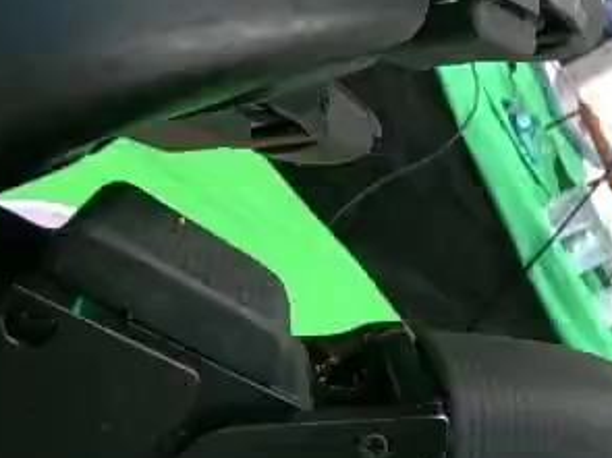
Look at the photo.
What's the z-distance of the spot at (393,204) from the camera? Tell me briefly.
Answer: 917 mm.
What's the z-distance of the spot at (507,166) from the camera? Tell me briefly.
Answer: 892 mm.
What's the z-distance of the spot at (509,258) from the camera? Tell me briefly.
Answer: 932 mm.
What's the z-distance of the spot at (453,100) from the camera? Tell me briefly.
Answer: 858 mm.
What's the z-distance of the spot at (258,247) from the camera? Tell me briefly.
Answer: 470 mm.
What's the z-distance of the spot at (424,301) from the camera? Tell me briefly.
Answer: 970 mm.
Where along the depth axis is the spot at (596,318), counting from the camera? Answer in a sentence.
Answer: It's roughly 957 mm from the lens.
